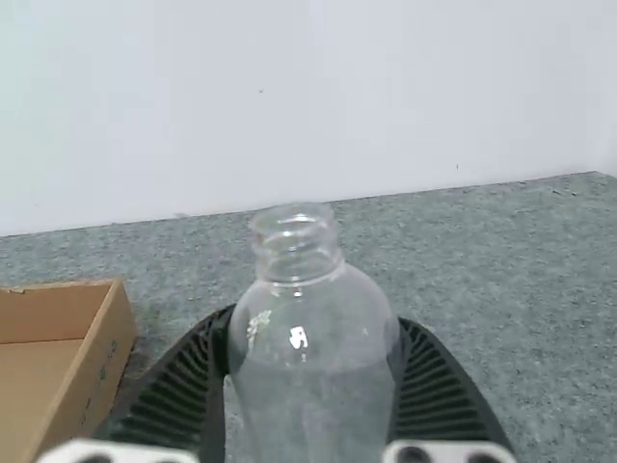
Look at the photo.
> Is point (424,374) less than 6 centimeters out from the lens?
No
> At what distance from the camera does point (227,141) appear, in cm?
45.9 centimeters
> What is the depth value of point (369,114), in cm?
47.3 centimeters
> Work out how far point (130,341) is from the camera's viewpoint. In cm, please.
31.6 centimeters
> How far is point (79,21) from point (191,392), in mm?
407 millimeters
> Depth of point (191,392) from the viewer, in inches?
3.7 inches
